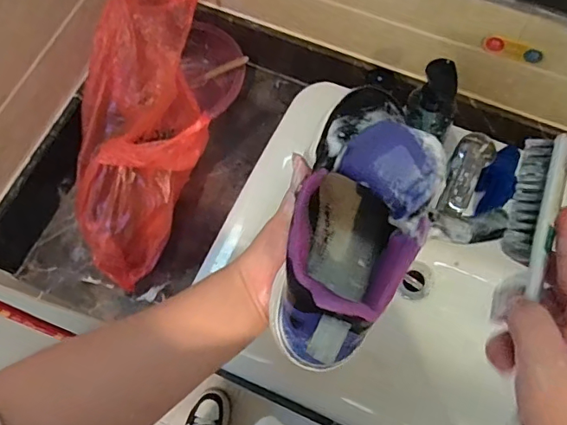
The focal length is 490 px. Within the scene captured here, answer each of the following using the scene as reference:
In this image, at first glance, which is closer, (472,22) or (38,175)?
(472,22)

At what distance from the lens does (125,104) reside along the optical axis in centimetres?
73.3

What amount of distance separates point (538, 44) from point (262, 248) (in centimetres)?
44.1

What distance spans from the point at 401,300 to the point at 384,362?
0.335 ft

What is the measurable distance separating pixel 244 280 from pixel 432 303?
0.431 metres

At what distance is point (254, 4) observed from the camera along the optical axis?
76.4 centimetres

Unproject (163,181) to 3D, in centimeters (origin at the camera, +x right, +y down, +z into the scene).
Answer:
(-15.7, -4.0, 66.3)

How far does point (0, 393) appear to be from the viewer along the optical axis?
0.331 metres

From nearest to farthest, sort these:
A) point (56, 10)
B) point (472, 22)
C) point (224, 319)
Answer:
point (224, 319)
point (472, 22)
point (56, 10)

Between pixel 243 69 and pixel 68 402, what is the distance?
59.2 centimetres

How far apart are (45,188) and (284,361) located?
0.463 metres

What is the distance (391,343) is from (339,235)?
1.357 feet

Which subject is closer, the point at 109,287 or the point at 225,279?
the point at 225,279

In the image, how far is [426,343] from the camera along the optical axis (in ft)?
2.424

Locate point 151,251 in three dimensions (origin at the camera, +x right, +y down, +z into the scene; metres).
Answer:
(-0.190, 0.057, 0.723)

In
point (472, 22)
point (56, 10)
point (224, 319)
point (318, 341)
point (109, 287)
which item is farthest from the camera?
point (109, 287)

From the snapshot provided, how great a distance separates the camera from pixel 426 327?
29.19 inches

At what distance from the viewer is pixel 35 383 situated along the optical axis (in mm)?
339

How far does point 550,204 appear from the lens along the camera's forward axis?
0.947ft

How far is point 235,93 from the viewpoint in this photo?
31.35 inches

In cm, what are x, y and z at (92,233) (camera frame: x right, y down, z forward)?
(-25.5, 2.9, 67.8)

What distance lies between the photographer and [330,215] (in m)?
0.420
